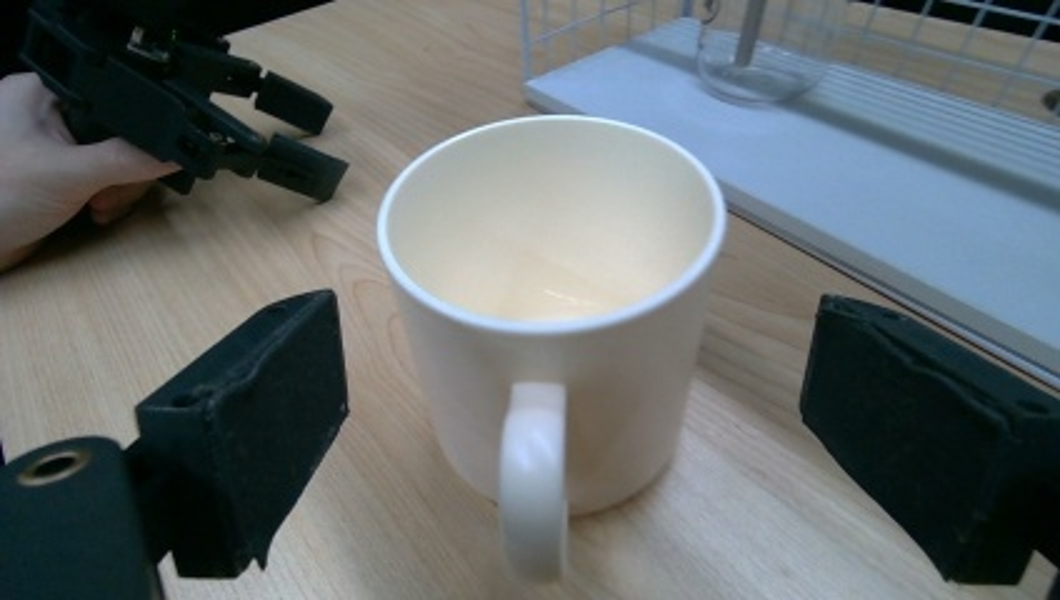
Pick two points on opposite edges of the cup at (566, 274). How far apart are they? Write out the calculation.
Actual span ≈ 11.6 cm
Edges: (519, 118), (633, 494)
Span in the image = sqrt((633 - 519)^2 + (494 - 118)^2) = 393 px
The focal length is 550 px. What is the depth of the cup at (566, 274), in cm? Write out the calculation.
Distance = focal length * actual span / span in the image = 550 * 11.6 / 393 = 16.2 cm
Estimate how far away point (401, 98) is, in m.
0.371
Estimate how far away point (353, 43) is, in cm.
44.6
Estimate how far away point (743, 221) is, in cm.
25.9
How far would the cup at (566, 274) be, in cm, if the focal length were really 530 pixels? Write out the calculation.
Distance = focal length * actual span / span in the image = 530 * 11.6 / 393 = 15.6 cm
